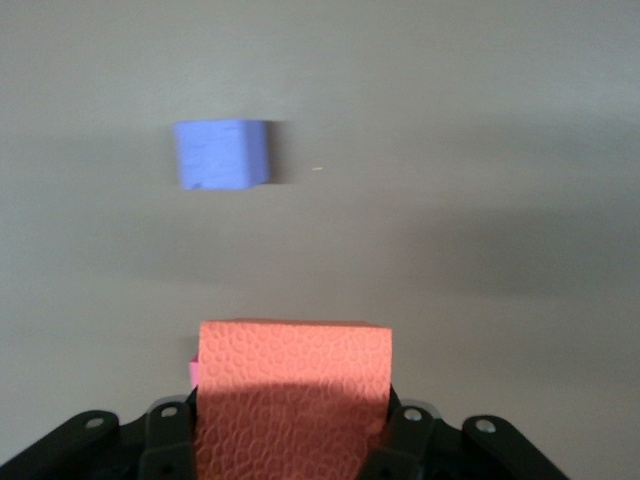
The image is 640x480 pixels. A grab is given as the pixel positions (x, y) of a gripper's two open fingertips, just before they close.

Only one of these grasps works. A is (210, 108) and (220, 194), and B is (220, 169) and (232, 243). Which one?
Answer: A

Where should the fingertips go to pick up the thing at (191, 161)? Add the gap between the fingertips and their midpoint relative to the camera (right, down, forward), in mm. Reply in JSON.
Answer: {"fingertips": [[219, 111], [230, 191]], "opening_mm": 74, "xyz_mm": [-91, -85, 362]}

